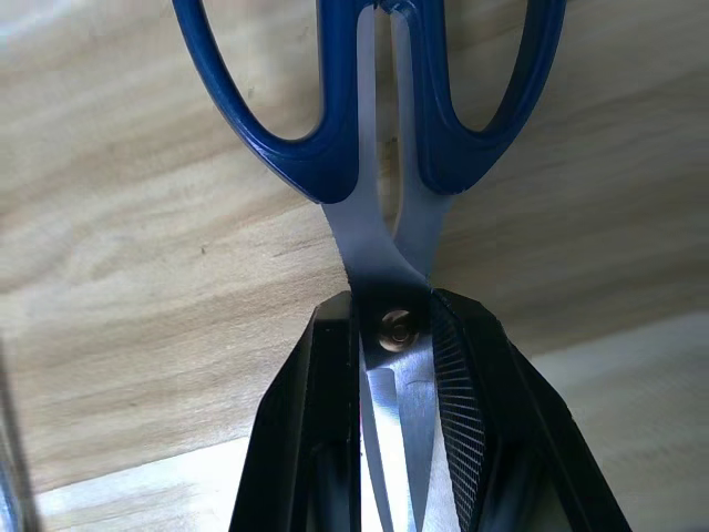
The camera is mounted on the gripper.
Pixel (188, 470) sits 14 centimetres from the camera.
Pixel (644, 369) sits 12 centimetres from the camera.
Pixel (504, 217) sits 12 centimetres from the camera.
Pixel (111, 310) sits 15 centimetres from the camera.
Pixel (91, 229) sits 15 centimetres from the camera.
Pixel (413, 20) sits 9 centimetres from the camera.
